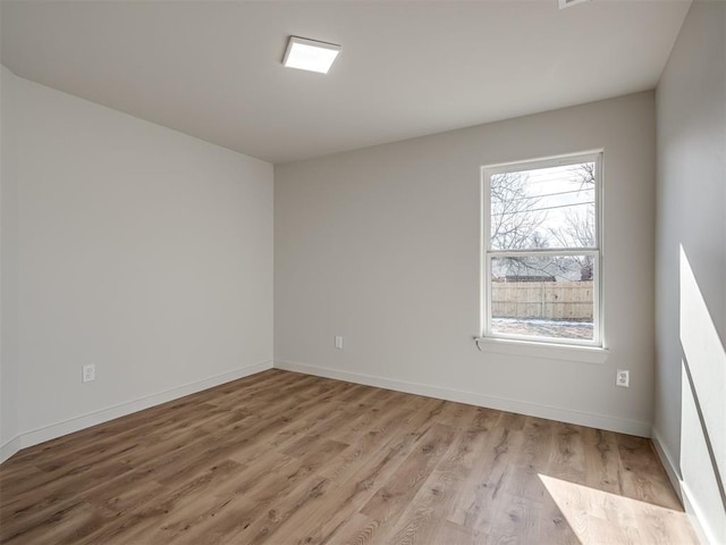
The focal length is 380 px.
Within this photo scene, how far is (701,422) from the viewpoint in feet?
5.75

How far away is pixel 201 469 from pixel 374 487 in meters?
1.10

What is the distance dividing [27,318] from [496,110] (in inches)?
152

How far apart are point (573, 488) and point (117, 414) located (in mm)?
3414

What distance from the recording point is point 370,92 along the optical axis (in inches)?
110

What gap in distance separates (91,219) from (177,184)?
874mm

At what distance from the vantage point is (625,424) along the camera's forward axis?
286cm

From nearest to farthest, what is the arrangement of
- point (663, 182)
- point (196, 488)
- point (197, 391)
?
point (196, 488) < point (663, 182) < point (197, 391)

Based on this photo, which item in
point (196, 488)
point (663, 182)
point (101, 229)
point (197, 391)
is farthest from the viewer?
point (197, 391)

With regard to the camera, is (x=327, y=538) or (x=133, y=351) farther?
(x=133, y=351)

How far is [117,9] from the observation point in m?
1.92

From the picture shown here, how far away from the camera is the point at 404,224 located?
12.7ft

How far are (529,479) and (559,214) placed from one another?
81.7 inches

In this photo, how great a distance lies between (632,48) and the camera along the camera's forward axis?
88.7 inches

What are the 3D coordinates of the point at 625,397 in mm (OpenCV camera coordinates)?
(2000, 955, 2865)

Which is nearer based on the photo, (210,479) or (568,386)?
(210,479)

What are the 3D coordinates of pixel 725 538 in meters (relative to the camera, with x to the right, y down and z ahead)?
(1.41, 1.03, 1.46)

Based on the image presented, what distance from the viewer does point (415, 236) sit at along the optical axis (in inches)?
150

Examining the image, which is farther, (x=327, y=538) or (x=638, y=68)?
(x=638, y=68)

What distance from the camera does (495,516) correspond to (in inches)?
75.4

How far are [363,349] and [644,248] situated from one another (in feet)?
8.83

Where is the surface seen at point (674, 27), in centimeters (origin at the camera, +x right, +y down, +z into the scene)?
(171, -134, 206)

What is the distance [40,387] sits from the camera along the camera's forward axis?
8.80ft
